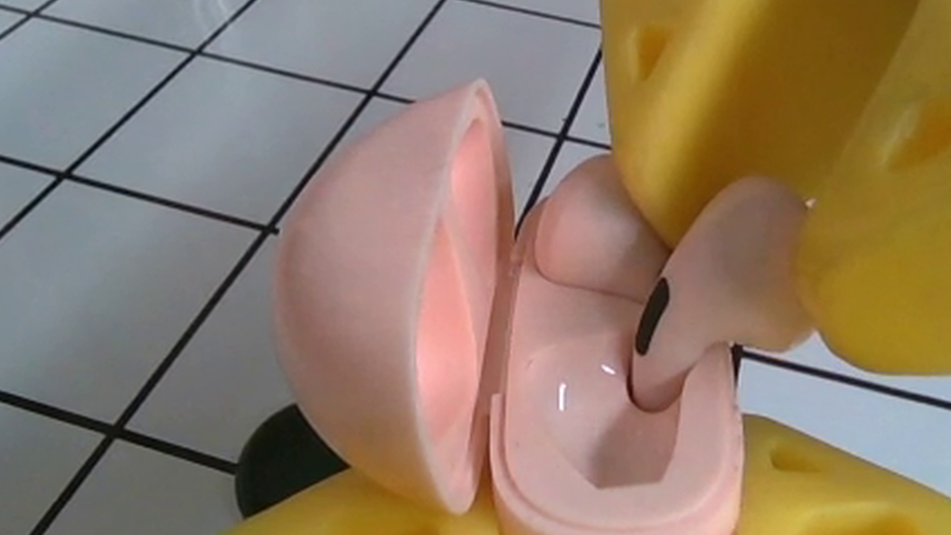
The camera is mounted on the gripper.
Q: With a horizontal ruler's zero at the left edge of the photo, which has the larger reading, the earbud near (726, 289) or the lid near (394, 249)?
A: the earbud
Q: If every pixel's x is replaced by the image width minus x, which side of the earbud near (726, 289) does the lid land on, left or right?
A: right
